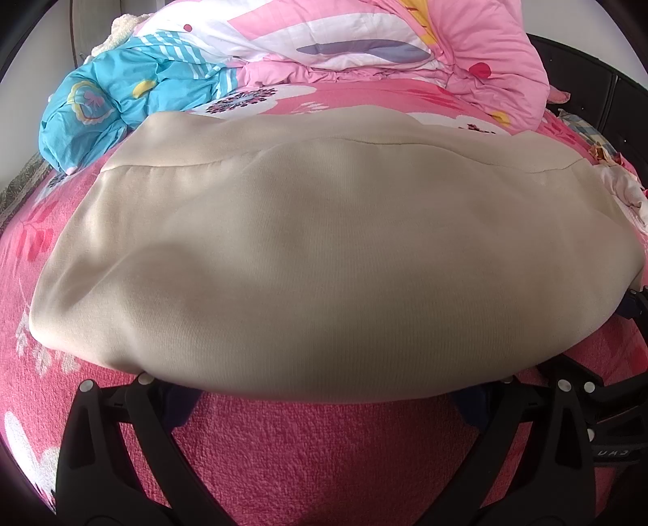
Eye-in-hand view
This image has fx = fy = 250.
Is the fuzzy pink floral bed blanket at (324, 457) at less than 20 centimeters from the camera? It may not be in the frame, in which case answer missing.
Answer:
yes
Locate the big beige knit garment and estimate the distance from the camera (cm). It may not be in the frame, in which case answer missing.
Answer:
(324, 259), 8.0 centimeters
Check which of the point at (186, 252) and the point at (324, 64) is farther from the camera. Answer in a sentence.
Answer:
When the point at (186, 252) and the point at (324, 64) are compared by camera distance, the farther is the point at (324, 64).
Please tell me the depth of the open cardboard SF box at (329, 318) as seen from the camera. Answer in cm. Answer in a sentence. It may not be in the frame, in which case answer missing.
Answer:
missing
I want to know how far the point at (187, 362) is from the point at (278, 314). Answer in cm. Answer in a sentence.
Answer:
The estimated distance from the point at (278, 314) to the point at (187, 362) is 3.2 centimeters.
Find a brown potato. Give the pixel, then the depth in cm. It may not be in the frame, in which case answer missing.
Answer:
missing
